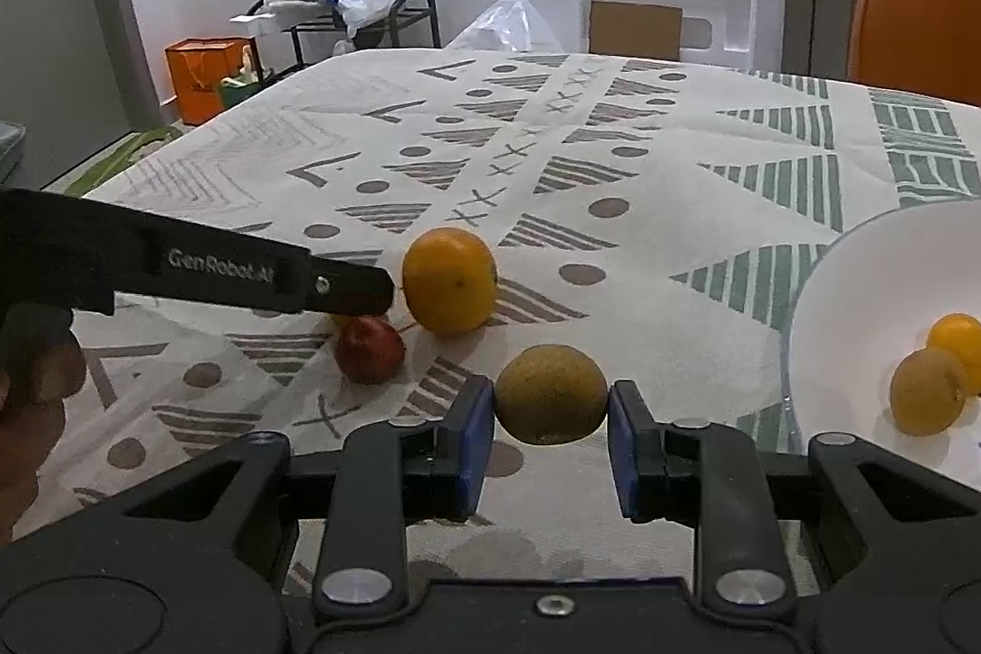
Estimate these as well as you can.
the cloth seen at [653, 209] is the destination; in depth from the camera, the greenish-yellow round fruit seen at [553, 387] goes farther
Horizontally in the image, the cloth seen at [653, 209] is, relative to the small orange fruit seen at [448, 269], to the right.
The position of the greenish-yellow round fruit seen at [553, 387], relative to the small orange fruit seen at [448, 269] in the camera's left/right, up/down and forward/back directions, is 38 millimetres to the right, 18 millimetres down and 105 millimetres back.
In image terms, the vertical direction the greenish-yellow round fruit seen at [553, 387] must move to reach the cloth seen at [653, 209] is up.
